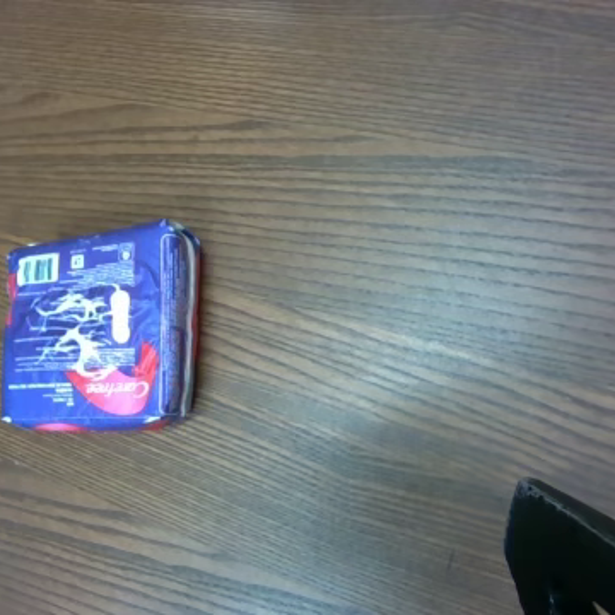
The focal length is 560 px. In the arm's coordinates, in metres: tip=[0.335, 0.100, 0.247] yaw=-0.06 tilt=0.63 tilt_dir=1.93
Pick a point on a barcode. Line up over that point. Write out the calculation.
Barcode: pixel (38, 272)
Where the gripper would land: (356, 418)
Offset right in the image ≈ -0.196 m
Offset up in the image ≈ 0.091 m
Image right, in the arm's axes = (cos(yaw), sin(yaw)) = (cos(-0.06), sin(-0.06)) = (0.998, -0.060)
Image up, in the arm's axes = (-sin(yaw), cos(yaw)) = (0.060, 0.998)
Move = offset right × image right + offset up × image up = -0.196 × (0.998, -0.060) + 0.091 × (0.060, 0.998) = (-0.190, 0.103) m
Goal = tip + move = (0.335, 0.100) + (-0.190, 0.103) = (0.145, 0.203) m
Distance to move = √((-0.190)² + 0.103²) = 0.216 m
Lined up to begin with (within 0.02 m)? 0.216 ≥ 0.02, so no
